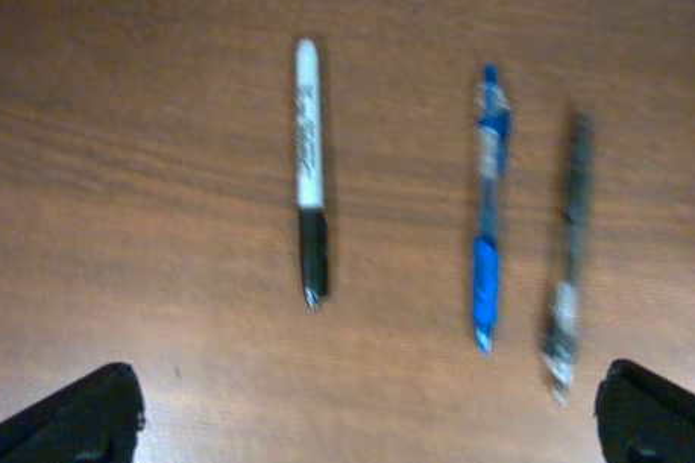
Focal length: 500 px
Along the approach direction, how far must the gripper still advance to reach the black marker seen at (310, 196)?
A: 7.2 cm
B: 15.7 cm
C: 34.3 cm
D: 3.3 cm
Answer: B
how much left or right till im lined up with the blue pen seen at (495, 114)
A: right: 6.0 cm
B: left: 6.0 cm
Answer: A
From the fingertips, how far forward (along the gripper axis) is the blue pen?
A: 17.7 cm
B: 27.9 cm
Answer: A
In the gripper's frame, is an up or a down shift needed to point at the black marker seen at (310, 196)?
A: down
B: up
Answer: A
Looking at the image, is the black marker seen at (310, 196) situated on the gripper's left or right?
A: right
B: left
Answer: B
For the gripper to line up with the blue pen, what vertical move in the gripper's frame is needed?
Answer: up: 0.7 cm
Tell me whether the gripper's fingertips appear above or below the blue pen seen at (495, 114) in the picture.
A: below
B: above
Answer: A
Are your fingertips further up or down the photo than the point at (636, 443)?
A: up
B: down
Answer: A
